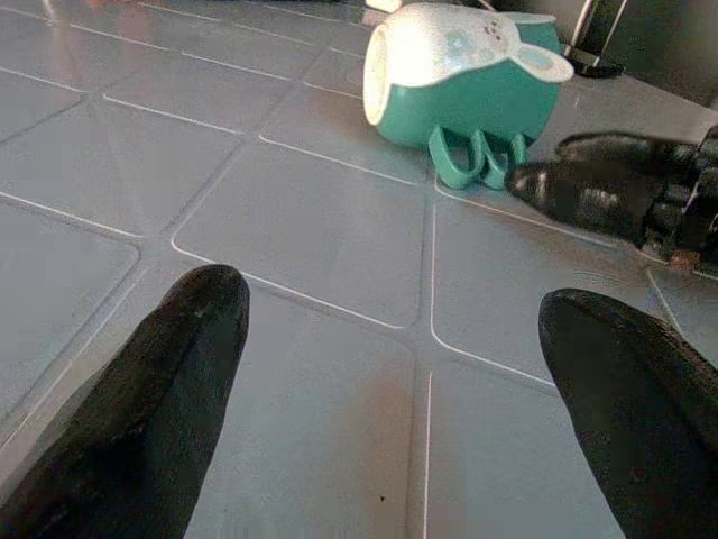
Prompt: Compare the depth of the surface at 181,144 and the surface at 688,149; which is closer to the camera?
Response: the surface at 688,149

Prompt: How distant is the mug located at 466,90 from the surface at 181,144? In millimeters, please.
Response: 154 millimeters

Prompt: What is the distance between the camera and the mug located at 466,90? In millimeters, please.
Response: 237 millimeters

Prompt: What's the distance to the surface at 255,142 from the camera position? In millimeters, please.
Response: 258 millimeters

Prompt: i need the depth for the surface at 173,368
In millimeters, please.
Response: 65 millimeters

Prompt: distance from camera to the surface at 588,273? In millimeters, please.
Response: 207 millimeters

Prompt: In three-dimensional space, how far apart are the surface at 255,142 and the surface at 688,149? In millimeters, please.
Response: 219 millimeters

Prompt: Estimate how far from the lens the surface at 582,233 is. In millimeters, please.
Response: 234 millimeters

